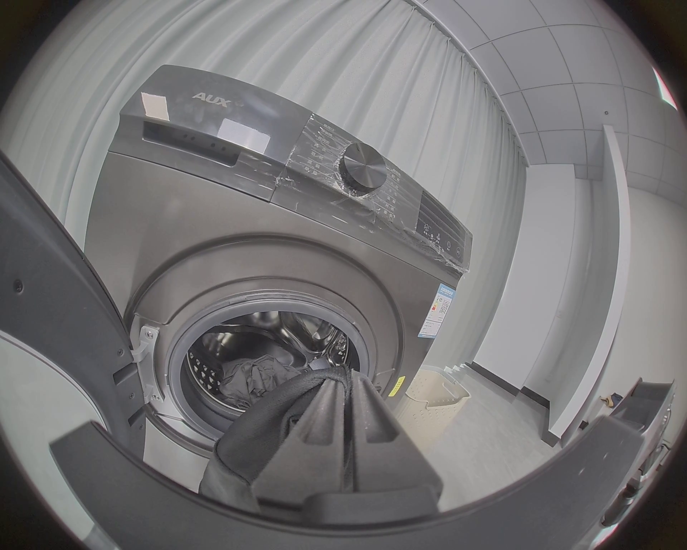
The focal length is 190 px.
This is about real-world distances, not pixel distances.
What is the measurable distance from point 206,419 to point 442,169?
1.429 metres

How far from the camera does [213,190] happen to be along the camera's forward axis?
15.4cm

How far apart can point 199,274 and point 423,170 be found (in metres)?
1.115

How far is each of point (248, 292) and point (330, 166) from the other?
171mm

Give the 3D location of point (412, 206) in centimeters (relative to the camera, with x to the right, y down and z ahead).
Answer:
(10.1, -9.9, 25.4)

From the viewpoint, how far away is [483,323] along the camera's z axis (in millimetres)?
1726

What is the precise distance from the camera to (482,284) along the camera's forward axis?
4.860 ft

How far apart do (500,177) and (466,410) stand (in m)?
2.042

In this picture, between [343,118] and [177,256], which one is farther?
[343,118]

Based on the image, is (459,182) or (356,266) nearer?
(356,266)

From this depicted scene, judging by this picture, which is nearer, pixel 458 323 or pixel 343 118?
pixel 343 118

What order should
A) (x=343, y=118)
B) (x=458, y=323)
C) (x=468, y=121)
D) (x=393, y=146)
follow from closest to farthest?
(x=343, y=118) < (x=393, y=146) < (x=468, y=121) < (x=458, y=323)

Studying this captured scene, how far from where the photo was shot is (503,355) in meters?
1.613

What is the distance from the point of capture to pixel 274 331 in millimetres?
522

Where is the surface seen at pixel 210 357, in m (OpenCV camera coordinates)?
(-0.386, 0.243, 0.447)

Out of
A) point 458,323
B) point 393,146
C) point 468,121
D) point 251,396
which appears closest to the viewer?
point 251,396

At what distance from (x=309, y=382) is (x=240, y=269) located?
0.526 ft

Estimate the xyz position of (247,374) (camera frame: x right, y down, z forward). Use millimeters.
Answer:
(-237, 248, 395)

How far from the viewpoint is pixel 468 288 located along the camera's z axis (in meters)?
1.373

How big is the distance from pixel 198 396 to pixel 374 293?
1.168 feet

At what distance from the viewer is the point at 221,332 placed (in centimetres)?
46.7

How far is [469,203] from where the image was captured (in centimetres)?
113.5

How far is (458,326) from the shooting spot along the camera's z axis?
4.812ft
